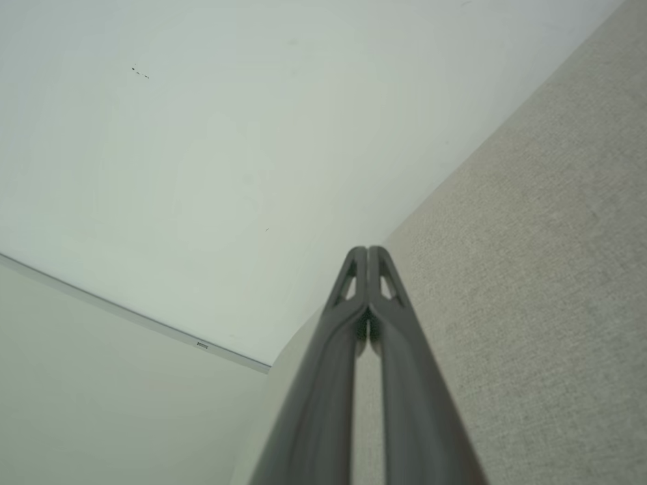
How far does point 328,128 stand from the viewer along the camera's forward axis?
0.630 meters

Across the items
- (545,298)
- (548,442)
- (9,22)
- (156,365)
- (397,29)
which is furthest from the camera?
(156,365)

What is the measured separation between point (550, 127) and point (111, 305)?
1.288 meters

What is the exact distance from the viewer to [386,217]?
28.71 inches

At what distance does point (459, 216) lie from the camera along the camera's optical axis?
0.340m

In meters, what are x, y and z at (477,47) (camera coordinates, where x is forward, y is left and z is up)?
(0.495, -0.244, 0.313)

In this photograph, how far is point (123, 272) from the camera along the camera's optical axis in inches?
40.28

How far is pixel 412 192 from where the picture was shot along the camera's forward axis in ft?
2.231

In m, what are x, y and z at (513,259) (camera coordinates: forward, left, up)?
(0.239, -0.145, -0.013)

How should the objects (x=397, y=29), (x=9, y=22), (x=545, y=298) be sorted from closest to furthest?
(x=545, y=298) < (x=397, y=29) < (x=9, y=22)

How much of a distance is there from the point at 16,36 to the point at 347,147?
652mm

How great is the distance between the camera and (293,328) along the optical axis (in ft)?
3.477

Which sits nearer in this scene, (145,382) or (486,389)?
(486,389)

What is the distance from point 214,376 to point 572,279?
1.222 m

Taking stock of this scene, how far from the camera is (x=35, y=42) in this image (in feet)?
2.127

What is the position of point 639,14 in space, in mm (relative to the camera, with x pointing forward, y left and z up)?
(241, -272, 199)

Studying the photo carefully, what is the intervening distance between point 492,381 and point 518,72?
0.520m

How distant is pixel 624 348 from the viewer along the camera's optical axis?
0.146m

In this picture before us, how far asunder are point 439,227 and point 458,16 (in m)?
0.355

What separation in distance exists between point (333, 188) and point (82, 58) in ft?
1.715

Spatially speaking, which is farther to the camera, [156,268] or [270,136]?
[156,268]

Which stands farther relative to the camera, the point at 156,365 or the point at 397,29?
the point at 156,365

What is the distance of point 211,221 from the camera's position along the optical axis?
0.833 metres
